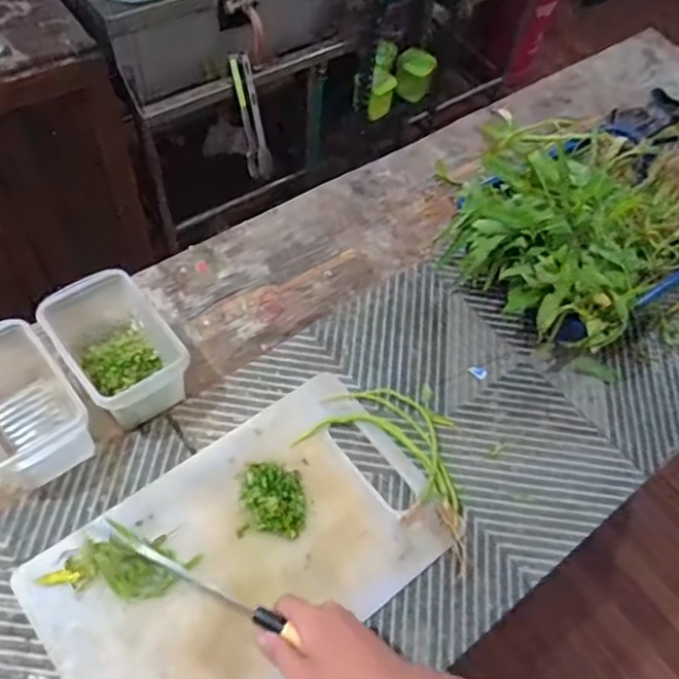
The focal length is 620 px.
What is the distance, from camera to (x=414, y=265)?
0.866 metres

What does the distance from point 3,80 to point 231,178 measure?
111.2cm

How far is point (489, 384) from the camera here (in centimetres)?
76.8

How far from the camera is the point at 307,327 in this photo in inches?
31.08

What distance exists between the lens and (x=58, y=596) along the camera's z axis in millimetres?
589

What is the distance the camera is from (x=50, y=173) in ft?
4.277

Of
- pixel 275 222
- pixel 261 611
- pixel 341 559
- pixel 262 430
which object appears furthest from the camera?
pixel 275 222

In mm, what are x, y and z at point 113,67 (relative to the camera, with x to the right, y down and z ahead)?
(-460, -552, 1313)

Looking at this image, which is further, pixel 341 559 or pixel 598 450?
pixel 598 450

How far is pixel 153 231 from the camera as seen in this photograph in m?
1.663

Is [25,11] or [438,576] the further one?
[25,11]

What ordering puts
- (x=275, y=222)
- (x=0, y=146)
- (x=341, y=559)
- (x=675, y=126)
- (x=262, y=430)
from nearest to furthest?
(x=341, y=559) < (x=262, y=430) < (x=275, y=222) < (x=675, y=126) < (x=0, y=146)

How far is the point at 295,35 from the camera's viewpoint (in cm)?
158.0

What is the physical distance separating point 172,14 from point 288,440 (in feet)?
3.389

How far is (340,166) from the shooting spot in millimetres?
1859

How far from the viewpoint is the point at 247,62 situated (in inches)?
54.17

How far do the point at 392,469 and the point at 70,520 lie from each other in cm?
34.5

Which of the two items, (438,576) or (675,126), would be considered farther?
(675,126)

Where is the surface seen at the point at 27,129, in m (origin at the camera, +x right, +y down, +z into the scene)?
(-0.599, -0.402, 1.234)

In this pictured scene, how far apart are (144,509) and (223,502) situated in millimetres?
82

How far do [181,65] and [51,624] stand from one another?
117.4cm

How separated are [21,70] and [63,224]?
32.6cm

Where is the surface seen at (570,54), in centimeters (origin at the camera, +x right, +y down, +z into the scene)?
(87.8, -108.0, 242.4)
